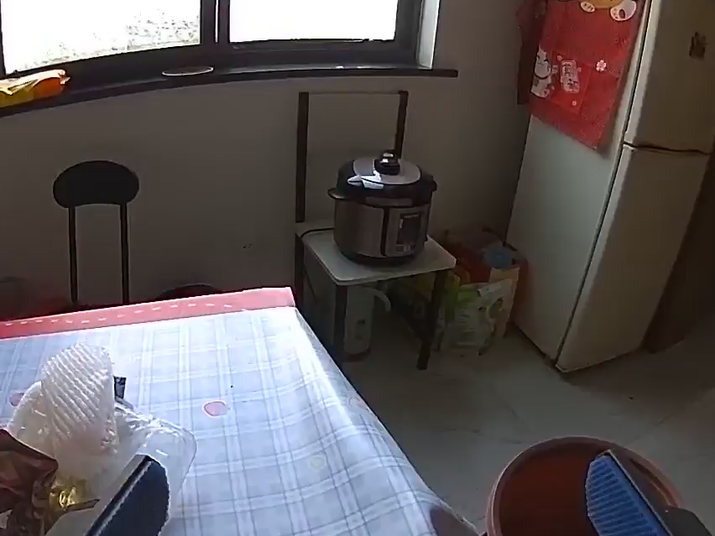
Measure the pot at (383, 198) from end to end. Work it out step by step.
Physical size ≈ 32.2 cm
Edges: (369, 263), (389, 151)
Apparent size = √((389 - 369)² + (263 - 151)²) = 114 px
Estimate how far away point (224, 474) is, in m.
0.50
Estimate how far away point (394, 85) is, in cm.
156.3
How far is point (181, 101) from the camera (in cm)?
130.2
